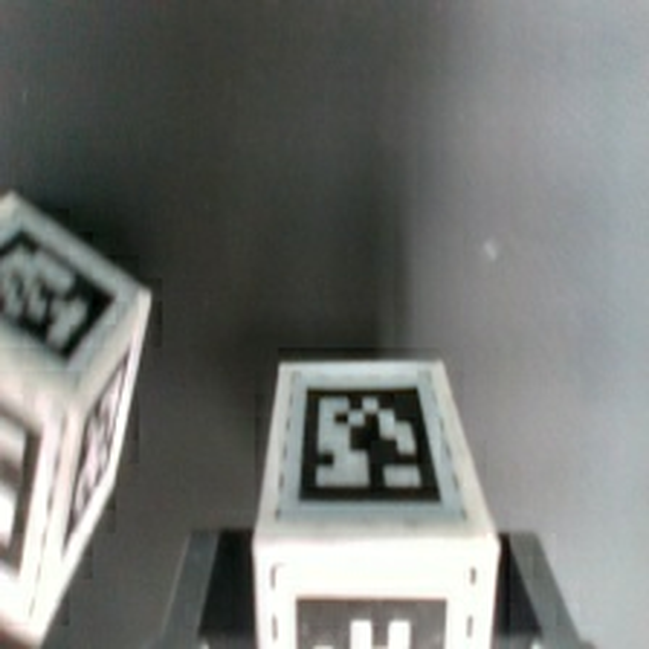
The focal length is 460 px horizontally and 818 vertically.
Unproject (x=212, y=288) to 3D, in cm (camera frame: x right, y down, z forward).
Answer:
(-2.7, -0.4, 10.6)

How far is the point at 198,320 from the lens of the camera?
0.352 feet

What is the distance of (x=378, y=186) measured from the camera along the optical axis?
102mm

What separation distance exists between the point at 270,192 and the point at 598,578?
102 mm

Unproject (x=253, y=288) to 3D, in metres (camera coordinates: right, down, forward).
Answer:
(-0.018, -0.004, 0.106)

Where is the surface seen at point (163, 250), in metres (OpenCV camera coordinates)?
(-0.038, -0.009, 0.104)

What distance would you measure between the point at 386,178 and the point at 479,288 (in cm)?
2.6

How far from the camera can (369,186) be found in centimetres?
10.2

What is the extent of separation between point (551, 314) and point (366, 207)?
4.6cm

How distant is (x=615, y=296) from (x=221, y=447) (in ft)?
0.313

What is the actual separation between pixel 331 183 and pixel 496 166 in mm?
36

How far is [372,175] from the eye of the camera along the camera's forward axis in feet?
0.332

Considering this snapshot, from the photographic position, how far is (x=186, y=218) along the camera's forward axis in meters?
0.103

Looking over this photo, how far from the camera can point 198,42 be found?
9.6cm

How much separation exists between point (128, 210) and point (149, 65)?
0.061 ft

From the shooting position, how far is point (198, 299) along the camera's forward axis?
106 mm

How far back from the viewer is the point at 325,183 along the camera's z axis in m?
0.102

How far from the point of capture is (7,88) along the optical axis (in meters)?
0.098
